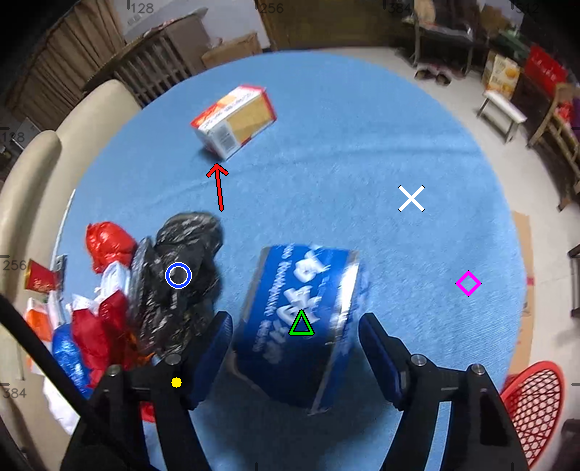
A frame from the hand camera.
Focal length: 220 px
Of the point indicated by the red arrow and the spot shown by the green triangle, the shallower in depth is the spot shown by the green triangle.
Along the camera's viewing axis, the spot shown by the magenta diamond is 12.5 cm out.
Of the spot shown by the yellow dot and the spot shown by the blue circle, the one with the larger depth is the spot shown by the blue circle.
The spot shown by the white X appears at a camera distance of 15.8 cm.
